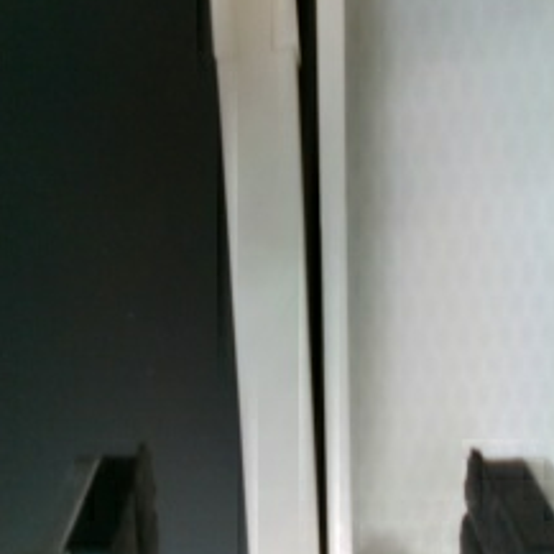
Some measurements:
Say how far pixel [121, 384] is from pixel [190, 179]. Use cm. It's about 4.9cm.
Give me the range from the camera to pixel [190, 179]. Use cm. Looks like 13.5cm.
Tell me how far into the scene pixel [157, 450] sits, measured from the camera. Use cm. Maybe 14.7cm.
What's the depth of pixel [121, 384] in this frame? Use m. Somewhere near 0.146m.
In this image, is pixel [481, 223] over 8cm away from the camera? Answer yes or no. yes
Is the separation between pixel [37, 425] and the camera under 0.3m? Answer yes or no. yes
